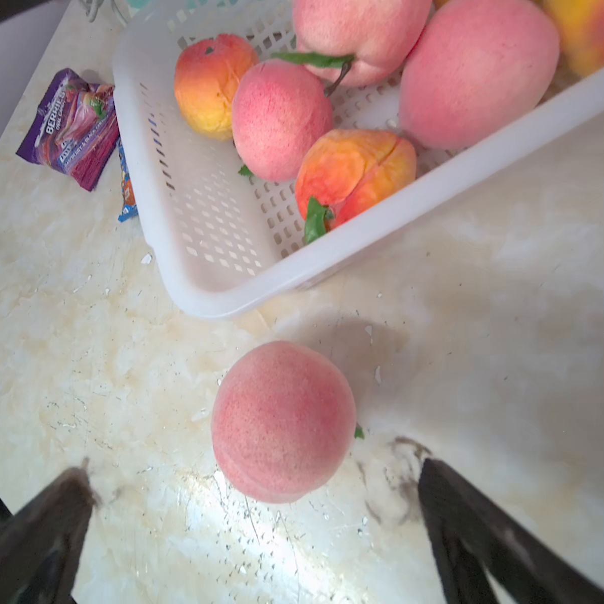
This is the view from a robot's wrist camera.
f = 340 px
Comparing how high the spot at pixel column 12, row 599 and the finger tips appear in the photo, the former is lower.
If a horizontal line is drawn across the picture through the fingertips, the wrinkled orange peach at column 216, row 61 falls above it.
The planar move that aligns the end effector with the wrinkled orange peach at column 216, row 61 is 3.1 cm left and 11.9 cm up.
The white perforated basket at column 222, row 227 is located 18.2 cm from the end effector's fingertips.
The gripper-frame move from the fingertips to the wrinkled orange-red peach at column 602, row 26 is 17.3 cm right, 12.4 cm up and 14.6 cm forward.
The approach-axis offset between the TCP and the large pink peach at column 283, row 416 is 5.8 cm.
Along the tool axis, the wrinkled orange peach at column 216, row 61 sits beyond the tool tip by 24.0 cm.
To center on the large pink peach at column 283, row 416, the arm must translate right.
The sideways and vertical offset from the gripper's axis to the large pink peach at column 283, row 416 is 1.3 cm right and 3.5 cm down.
